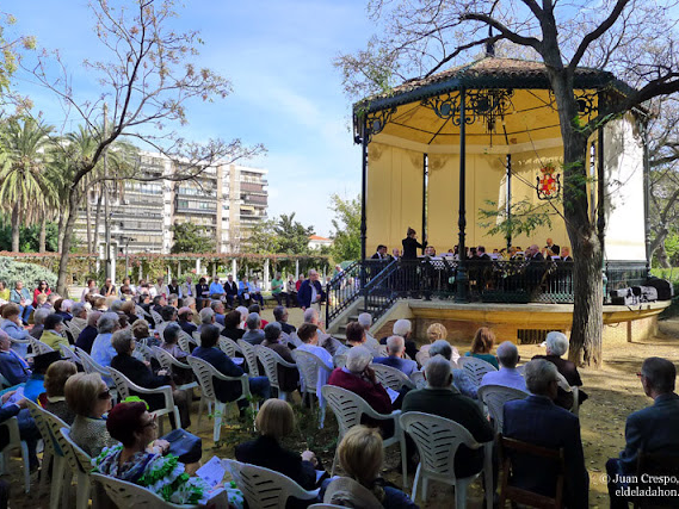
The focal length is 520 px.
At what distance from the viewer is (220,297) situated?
14.9 meters

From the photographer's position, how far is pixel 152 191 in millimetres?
68884

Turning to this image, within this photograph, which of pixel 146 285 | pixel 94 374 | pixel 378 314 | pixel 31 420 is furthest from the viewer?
pixel 146 285

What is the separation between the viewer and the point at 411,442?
13.2 ft

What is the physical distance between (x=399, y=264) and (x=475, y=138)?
276 inches

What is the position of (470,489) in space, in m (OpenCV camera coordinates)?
(1.01, 1.80, 4.00)

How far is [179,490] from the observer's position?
2334 mm

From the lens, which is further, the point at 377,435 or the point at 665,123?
the point at 665,123

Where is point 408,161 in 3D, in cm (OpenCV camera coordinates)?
(202, -272, 1523)

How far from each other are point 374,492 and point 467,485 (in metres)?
1.44

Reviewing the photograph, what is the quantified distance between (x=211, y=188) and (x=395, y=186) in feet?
16.9

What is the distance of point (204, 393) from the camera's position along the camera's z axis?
16.6 ft

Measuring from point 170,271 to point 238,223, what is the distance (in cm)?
5048

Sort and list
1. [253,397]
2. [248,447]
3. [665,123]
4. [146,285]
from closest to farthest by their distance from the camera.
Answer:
1. [248,447]
2. [253,397]
3. [146,285]
4. [665,123]

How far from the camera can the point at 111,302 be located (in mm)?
8311

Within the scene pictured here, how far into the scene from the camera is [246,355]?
5.69 m

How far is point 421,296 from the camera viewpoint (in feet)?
34.0

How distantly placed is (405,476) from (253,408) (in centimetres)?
169

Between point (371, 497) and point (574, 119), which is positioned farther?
point (574, 119)

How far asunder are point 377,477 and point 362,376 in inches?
68.1

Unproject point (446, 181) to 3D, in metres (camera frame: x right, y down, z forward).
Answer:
(3.19, -2.16, 15.46)

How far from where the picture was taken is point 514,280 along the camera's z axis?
988cm

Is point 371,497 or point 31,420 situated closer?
point 371,497
